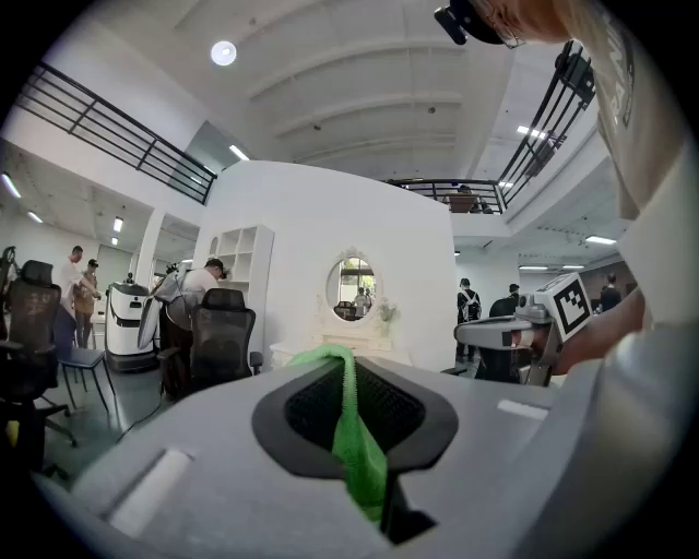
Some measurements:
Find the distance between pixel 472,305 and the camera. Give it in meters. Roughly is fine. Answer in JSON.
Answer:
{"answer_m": 2.8}
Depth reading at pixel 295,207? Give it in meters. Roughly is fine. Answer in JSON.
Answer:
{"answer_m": 1.9}
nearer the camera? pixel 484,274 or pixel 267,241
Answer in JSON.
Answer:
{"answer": "pixel 267,241"}
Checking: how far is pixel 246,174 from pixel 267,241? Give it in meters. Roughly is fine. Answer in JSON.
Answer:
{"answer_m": 1.8}
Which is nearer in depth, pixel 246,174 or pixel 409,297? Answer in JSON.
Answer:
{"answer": "pixel 409,297"}
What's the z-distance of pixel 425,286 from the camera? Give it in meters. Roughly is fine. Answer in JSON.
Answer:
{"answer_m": 1.3}
